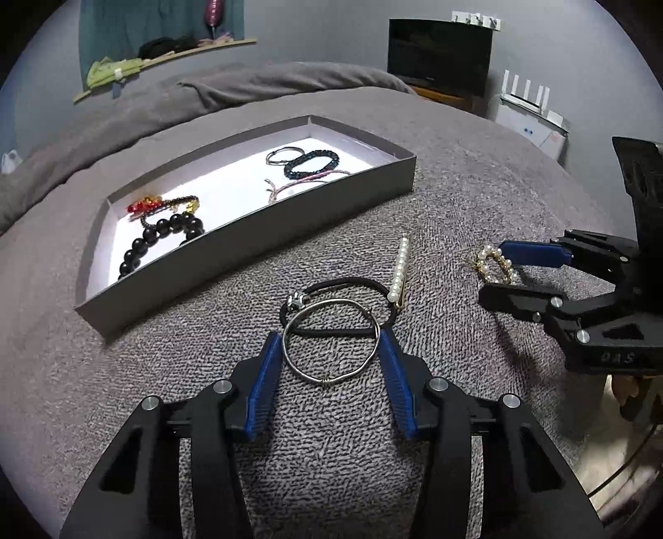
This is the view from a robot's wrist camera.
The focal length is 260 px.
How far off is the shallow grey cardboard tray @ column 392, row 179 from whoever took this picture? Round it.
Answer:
0.20 metres
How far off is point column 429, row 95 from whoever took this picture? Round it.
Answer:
1.07 metres
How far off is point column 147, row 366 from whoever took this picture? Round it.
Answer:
0.11 metres
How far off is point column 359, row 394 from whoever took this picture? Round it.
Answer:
0.10 metres
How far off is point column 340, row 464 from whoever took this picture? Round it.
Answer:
0.08 metres
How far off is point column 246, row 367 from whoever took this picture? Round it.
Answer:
0.09 metres
